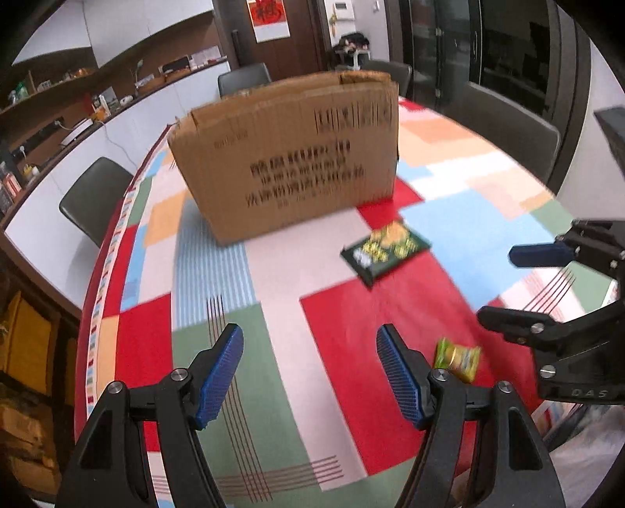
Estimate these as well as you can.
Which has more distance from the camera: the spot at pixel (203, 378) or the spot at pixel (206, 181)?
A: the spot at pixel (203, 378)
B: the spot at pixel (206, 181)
B
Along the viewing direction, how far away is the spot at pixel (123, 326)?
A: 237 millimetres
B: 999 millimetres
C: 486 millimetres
A
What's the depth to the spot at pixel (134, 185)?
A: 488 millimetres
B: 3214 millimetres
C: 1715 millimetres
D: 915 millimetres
A
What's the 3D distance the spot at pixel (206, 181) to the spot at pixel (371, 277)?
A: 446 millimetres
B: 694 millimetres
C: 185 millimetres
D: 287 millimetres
C
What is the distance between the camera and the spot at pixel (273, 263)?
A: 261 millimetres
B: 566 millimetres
A
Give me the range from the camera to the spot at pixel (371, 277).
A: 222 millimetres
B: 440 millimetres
A
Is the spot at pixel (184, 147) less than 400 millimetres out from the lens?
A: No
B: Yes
B
